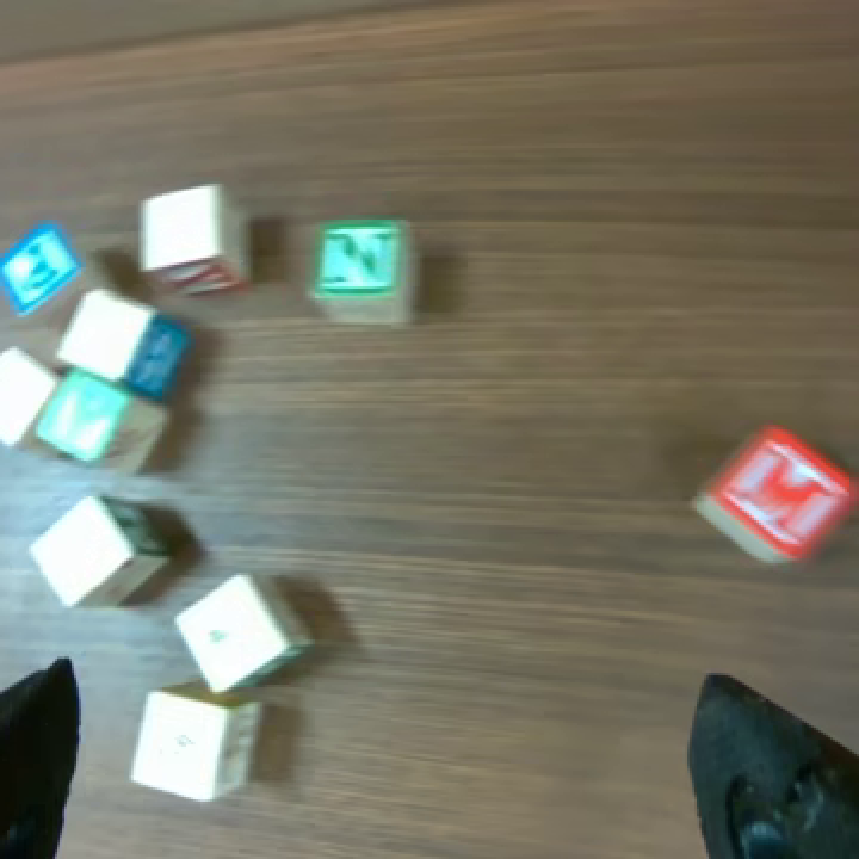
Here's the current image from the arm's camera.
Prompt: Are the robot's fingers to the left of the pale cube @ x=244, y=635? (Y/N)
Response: N

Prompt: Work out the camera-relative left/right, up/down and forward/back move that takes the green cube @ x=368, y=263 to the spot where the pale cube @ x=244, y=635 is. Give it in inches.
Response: Left 1.6 inches, down 5.1 inches and back 0.8 inches

